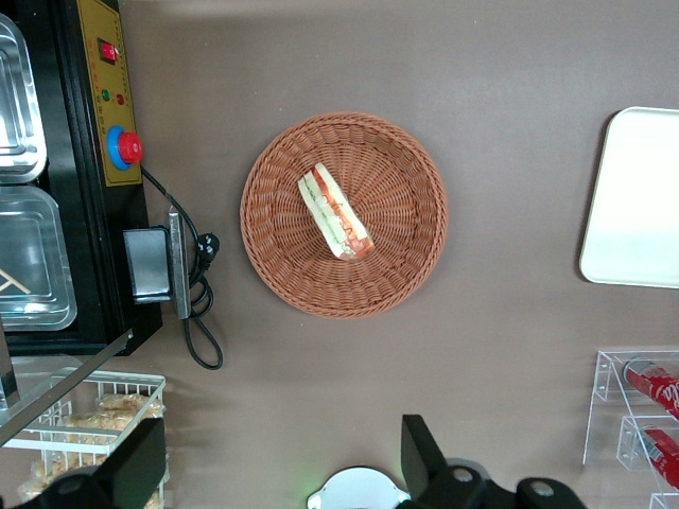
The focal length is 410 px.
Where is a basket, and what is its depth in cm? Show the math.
Pixel: (387, 177)
Edge pixels: (241, 215), (447, 215)
Size in pixels = 447 - 241 = 206 px
Physical size: about 29.0 cm
Depth = focal length * physical size / size in pixels = 410 * 29.0 / 206 = 57.7 cm
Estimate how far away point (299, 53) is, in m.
0.582
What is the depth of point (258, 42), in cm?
57.9
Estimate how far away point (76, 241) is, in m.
0.509
